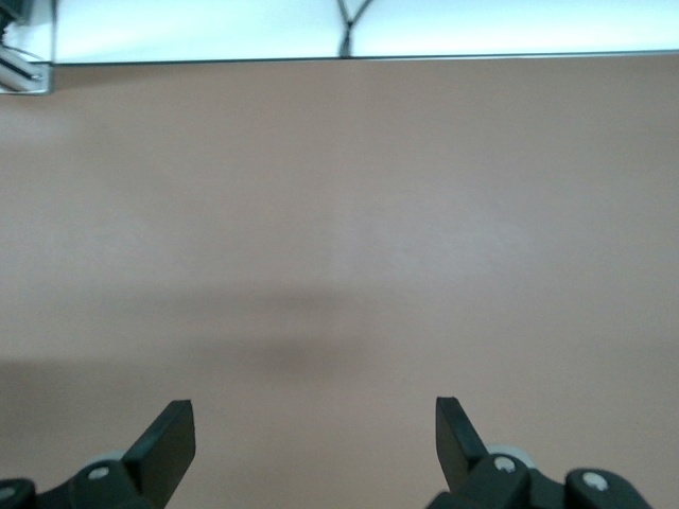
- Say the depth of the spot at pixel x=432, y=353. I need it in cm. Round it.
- 53 centimetres.
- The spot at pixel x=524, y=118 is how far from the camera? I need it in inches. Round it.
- 21 inches.
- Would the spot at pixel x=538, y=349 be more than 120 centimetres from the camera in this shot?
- No.
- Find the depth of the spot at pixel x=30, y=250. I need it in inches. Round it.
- 23 inches.
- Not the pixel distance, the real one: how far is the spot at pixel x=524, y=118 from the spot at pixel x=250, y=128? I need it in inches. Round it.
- 14 inches.
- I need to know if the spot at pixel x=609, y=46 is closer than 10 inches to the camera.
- No.
